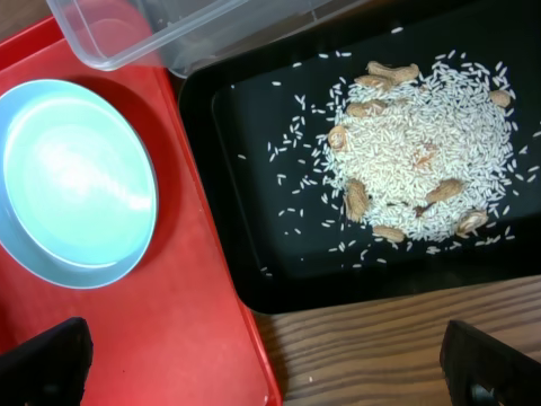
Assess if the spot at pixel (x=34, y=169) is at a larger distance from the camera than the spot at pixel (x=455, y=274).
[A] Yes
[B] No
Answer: A
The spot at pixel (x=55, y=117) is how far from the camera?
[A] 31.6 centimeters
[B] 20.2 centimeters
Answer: A
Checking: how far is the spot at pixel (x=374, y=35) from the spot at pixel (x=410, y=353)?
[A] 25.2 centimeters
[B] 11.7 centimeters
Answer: A
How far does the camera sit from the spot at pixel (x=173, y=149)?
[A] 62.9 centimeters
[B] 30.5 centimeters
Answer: B
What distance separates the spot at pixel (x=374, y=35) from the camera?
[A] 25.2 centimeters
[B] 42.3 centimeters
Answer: A
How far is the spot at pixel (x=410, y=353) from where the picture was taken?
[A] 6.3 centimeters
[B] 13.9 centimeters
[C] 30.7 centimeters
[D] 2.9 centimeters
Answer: C
